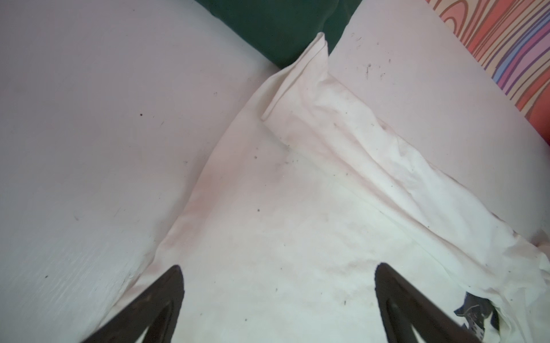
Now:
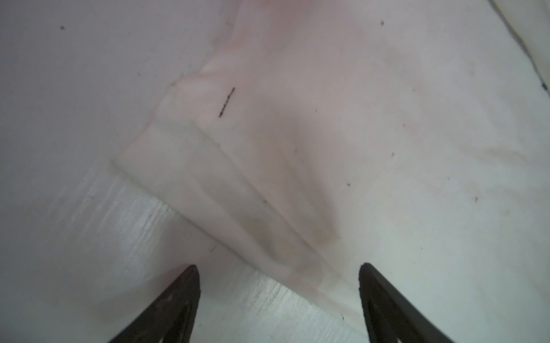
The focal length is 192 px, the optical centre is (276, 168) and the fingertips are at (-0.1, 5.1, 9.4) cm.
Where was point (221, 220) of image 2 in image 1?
out of view
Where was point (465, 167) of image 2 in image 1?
[332, 282]
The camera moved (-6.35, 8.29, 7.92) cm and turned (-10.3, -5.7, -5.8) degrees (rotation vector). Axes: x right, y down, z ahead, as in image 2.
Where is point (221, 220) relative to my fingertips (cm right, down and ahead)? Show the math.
Same point in image 1: out of view, so can't triangulate
Estimated depth ~ 10.0 cm
Right of the camera ~ -2.8 cm
Down from the camera ~ 2.5 cm
From the fingertips = (right, down, depth) - fingertips = (-2.8, 2.5, 10.0) - (-0.1, 5.1, 9.4) = (-2.7, -2.6, 0.6) cm
Between the fingers? no
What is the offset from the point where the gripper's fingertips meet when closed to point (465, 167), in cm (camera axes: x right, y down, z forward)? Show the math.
Same point in image 1: (332, 282)
Lens distortion: small
Corrected for the turn = (332, 282) rotated by (10.3, 5.7, 5.8) degrees = (338, 248)
Shift in x = 338 - 465 = -127 px
Pixels from centre = 338 - 276 = 62 px
Depth = (focal length * move right - pixels from centre * move ahead) / shift = (192 * (-6.35) - 62 * 7.92) / (-127) = (-1219.2 - 491.04) / (-127) = -1710.24 / (-127) = 13.5 cm
Right of the camera = (x - centre x) * depth / focal length = (465 - 276) * 13.5 / 192 = 13.3 cm
Down from the camera = (y - centre y) * depth / focal length = (167 - 168) * 13.5 / 192 = -0.1 cm
From the fingertips = (right, down, depth) - fingertips = (13.3, -0.1, 13.5) - (-0.1, 5.1, 9.4) = (13.4, -5.2, 4.1) cm
Between the fingers? no
